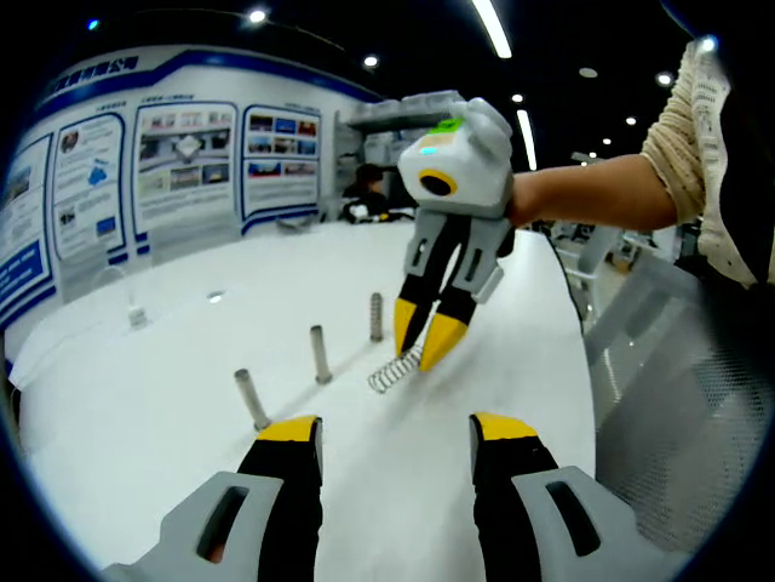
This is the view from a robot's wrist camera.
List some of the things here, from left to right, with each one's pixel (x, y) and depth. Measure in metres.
- gray mesh chair: [174, 240]; 0.707 m
- gray metal rod: [244, 381]; 0.146 m
- gray mesh chair: [302, 224]; 1.011 m
- gray metal rod: [323, 375]; 0.225 m
- gray metal rod: [377, 336]; 0.296 m
- gray mesh chair: [581, 269]; 1.009 m

